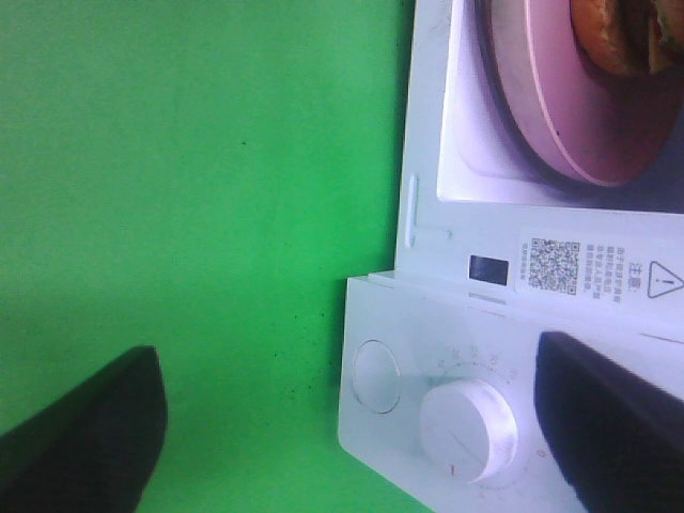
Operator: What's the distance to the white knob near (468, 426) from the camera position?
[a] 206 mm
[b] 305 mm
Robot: a
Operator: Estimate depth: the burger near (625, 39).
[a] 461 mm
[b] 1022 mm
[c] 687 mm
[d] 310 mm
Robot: d
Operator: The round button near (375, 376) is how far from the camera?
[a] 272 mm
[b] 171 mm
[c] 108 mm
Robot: a
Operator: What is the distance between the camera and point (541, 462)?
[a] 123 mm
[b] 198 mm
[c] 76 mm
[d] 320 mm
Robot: b
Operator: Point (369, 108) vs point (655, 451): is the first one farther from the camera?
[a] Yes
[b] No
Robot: a
